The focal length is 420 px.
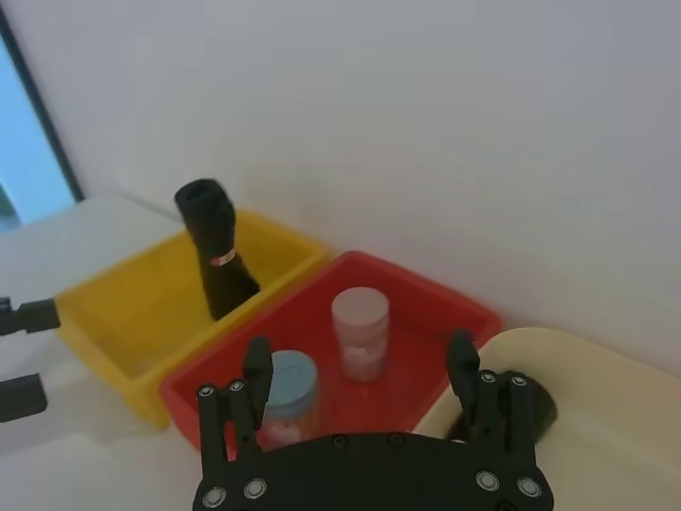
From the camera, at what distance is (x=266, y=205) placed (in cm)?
52.5

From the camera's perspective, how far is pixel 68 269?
57.1 centimetres

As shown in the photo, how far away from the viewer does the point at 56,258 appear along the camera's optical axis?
594 mm

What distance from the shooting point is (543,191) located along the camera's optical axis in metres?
0.312

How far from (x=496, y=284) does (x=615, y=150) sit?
147 millimetres

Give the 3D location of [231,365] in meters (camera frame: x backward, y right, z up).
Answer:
(-0.363, -0.095, -0.096)

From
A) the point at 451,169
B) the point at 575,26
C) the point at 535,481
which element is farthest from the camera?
the point at 451,169

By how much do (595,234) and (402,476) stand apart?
27.4cm

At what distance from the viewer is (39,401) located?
0.196 meters

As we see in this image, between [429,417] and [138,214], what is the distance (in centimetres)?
59.1

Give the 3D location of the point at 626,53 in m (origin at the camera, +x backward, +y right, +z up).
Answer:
(-0.245, 0.169, 0.120)

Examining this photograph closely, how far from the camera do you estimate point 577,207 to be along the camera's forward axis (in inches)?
11.91

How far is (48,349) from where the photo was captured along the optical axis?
0.451m

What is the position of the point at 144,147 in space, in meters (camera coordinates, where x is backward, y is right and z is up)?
(-0.641, -0.304, 0.167)

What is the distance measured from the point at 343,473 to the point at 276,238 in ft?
1.345

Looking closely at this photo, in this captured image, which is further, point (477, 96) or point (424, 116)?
point (424, 116)

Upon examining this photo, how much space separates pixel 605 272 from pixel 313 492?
0.982 ft

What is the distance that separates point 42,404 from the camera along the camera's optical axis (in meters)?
0.197

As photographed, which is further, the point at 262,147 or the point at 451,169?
the point at 262,147

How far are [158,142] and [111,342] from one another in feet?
0.999

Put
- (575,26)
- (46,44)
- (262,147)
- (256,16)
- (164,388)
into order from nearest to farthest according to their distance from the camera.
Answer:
(575,26)
(164,388)
(256,16)
(262,147)
(46,44)

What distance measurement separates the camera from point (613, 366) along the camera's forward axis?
319 millimetres

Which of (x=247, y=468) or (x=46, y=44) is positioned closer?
(x=247, y=468)
